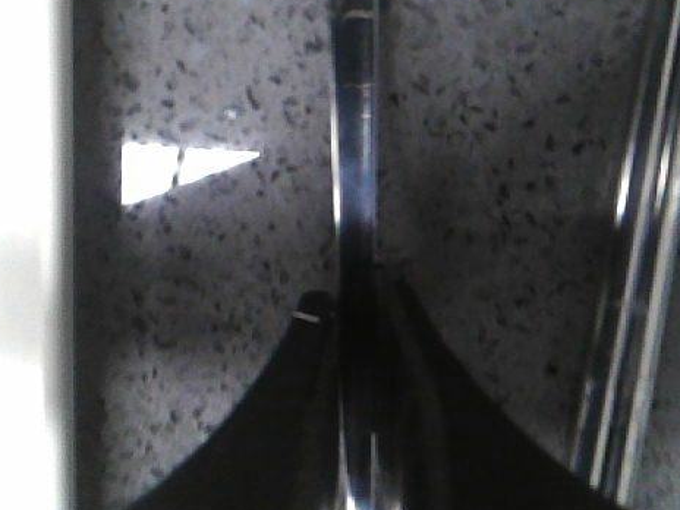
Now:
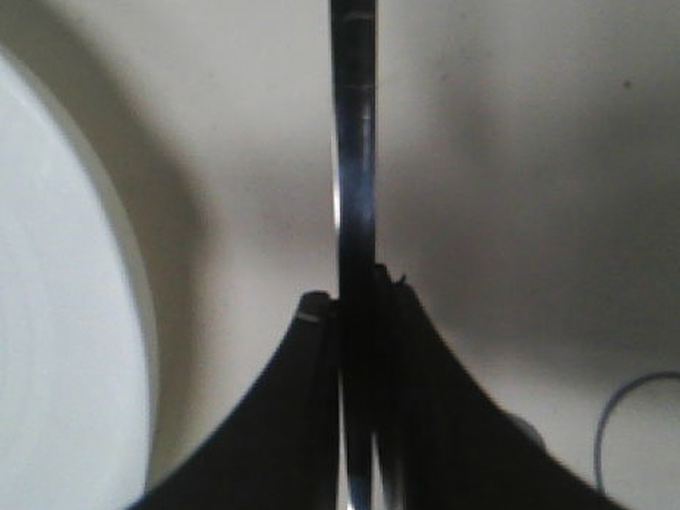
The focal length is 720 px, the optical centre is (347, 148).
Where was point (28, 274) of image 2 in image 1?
out of view
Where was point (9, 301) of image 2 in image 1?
out of view
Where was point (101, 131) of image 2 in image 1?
out of view
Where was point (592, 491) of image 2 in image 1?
on the gripper
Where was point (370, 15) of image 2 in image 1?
moved
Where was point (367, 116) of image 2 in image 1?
moved
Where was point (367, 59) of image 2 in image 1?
moved
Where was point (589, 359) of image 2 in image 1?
out of view
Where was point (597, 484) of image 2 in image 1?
out of view
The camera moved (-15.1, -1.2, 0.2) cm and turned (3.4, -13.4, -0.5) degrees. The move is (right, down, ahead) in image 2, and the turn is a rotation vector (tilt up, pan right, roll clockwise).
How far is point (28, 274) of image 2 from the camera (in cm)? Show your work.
In image 1: out of view, so can't triangulate
Depth by eye ≈ 17.1 cm
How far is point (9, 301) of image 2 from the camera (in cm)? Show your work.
In image 1: out of view, so can't triangulate
Depth by eye ≈ 17.3 cm
